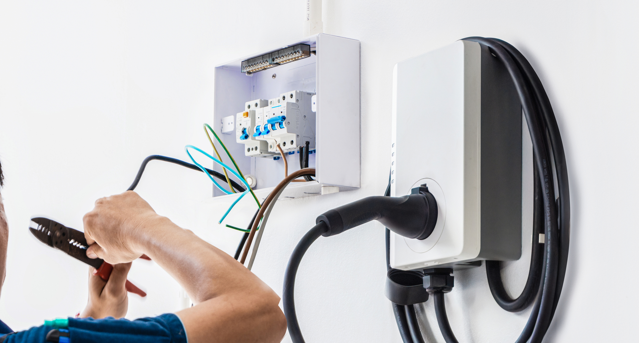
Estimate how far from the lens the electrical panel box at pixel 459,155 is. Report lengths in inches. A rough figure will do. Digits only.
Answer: 47
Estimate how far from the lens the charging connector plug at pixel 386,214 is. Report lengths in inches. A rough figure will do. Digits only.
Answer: 48
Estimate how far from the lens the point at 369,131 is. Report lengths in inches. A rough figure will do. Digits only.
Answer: 61
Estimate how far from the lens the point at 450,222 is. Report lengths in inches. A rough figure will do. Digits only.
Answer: 47
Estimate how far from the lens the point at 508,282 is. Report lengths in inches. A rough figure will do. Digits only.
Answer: 49
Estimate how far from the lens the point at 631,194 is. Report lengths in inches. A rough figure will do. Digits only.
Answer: 43
